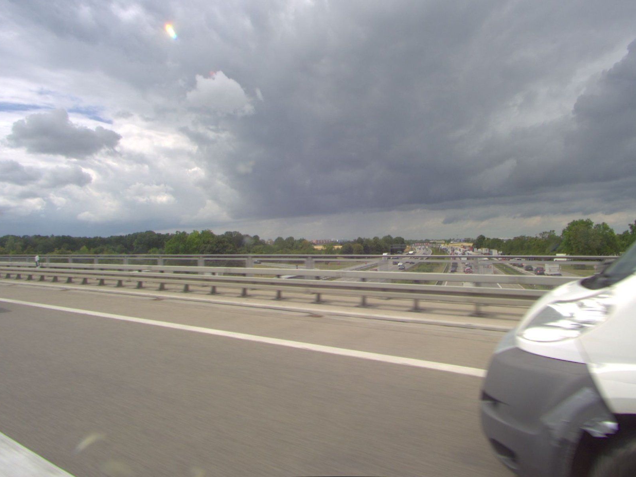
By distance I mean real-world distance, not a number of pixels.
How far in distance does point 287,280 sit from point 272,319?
6.32 feet

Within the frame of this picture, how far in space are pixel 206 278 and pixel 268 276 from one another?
1906 millimetres

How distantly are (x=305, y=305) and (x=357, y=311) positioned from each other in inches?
62.1

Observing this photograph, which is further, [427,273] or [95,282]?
[95,282]

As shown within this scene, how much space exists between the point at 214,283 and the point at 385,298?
525 cm

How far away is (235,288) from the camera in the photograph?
13.2 meters

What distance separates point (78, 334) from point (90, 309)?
130 inches

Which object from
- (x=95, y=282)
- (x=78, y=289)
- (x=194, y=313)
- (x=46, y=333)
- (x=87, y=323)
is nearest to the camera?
(x=46, y=333)

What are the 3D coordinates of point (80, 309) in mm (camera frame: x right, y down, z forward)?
(-5882, 1713, 9997)

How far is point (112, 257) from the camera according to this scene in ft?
57.9

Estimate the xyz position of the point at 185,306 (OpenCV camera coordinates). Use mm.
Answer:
(-3456, 1722, 10379)

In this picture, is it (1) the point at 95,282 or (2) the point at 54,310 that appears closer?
(2) the point at 54,310

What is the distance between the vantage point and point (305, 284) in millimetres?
9986

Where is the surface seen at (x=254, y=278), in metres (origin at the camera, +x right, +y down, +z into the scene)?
(-1.74, 1.07, 10.95)

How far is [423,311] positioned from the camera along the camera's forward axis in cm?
845

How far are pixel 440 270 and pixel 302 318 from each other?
3473 mm

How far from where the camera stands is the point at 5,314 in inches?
370

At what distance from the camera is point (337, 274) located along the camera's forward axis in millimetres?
9651

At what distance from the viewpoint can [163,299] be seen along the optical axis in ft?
39.4

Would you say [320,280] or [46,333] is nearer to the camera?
[46,333]

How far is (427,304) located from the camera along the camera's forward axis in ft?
30.1

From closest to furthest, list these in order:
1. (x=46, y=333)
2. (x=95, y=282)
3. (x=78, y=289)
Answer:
(x=46, y=333), (x=78, y=289), (x=95, y=282)

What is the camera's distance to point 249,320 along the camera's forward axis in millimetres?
8328
